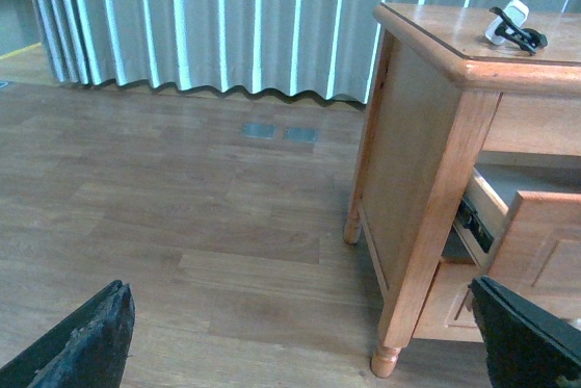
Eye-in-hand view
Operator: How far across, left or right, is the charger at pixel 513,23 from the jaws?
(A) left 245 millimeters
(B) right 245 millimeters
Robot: B
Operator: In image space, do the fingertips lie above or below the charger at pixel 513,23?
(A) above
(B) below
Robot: B
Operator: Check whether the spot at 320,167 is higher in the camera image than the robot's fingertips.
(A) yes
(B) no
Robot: A
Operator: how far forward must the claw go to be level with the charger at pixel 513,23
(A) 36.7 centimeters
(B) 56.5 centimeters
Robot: A
